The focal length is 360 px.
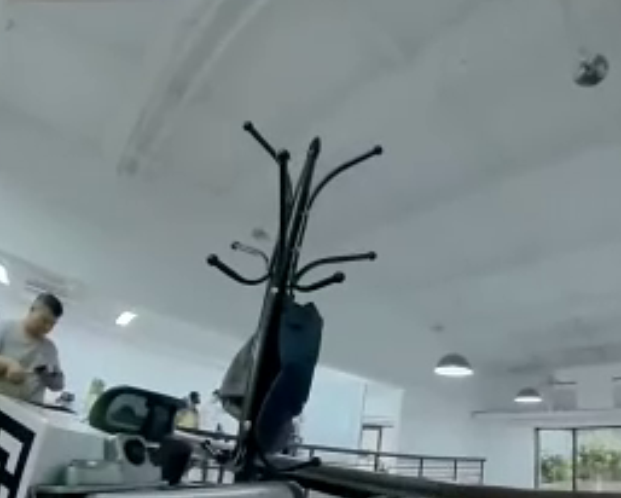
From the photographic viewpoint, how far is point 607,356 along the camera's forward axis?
206.20 inches

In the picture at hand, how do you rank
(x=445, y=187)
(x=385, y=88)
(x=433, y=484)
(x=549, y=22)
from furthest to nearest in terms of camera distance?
(x=445, y=187), (x=385, y=88), (x=549, y=22), (x=433, y=484)

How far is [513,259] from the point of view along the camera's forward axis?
433.3 cm

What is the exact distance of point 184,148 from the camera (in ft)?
12.78

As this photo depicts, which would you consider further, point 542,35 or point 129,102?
point 129,102

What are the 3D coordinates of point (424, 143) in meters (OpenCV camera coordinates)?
(1.032, -1.017, 3.342)

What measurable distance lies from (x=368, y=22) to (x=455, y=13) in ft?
2.05

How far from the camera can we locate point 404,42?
2.62 m

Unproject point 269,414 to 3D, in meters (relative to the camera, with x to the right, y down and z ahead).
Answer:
(-0.077, 0.275, 0.582)

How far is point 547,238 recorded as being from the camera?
3859 millimetres

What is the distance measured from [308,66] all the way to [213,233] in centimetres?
262.4

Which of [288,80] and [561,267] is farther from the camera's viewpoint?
[561,267]

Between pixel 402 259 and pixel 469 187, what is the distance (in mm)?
1548

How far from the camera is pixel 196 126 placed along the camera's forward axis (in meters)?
3.65

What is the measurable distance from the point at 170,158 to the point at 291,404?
12.928 ft

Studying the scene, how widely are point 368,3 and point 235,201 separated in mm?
2653

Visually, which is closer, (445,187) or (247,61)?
(247,61)

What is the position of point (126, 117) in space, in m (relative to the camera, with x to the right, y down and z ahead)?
(-1.815, -1.318, 3.567)

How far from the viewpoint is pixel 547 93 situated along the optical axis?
2577 mm

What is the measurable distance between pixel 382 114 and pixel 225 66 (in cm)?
139.2

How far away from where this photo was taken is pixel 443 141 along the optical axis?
128.66 inches

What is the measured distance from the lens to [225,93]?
3.29 metres

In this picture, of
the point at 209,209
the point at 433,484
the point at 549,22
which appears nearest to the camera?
the point at 433,484
